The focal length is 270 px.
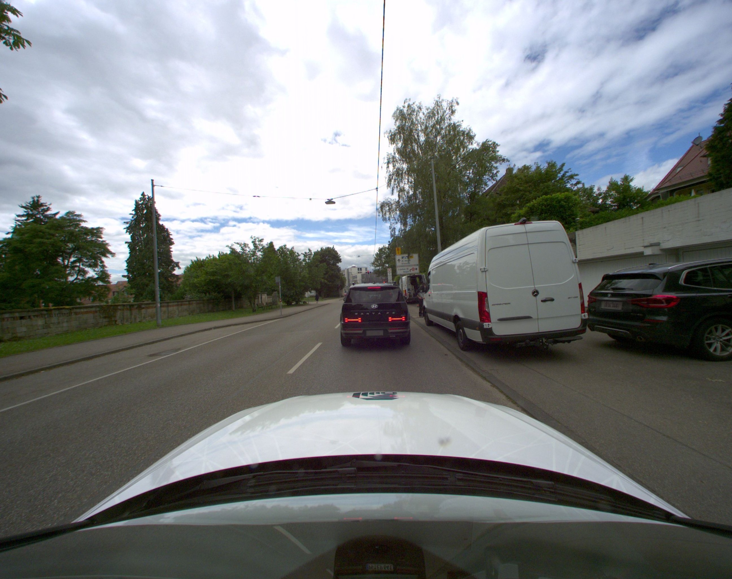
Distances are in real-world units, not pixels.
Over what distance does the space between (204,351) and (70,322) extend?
1131cm

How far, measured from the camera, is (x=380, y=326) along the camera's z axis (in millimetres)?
6775

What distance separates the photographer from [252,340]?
9430 mm

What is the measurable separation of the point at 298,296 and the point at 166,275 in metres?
28.1

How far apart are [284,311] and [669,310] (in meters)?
24.5

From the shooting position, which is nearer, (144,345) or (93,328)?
(144,345)

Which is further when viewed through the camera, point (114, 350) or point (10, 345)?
point (10, 345)

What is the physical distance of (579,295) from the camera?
198 inches

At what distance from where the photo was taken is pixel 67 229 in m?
38.8

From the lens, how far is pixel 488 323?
5085 mm

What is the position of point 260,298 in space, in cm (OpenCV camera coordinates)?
(-1668, 152, 4135)

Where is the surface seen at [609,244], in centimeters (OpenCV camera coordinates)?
(927, -167, 1065)

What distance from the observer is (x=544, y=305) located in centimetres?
502

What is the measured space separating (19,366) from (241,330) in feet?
22.2

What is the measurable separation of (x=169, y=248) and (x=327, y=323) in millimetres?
46798

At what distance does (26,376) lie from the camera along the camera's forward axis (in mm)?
6705

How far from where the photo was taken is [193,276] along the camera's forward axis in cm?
2954

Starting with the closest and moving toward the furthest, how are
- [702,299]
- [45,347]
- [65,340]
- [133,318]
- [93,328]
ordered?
[702,299]
[45,347]
[65,340]
[93,328]
[133,318]

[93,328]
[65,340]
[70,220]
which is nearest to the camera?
[65,340]

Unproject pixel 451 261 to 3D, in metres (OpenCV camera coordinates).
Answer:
(2.04, -0.66, 6.98)

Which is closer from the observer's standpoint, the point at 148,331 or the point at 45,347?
the point at 45,347

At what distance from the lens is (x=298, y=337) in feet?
30.1

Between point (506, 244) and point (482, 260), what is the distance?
1.73 feet
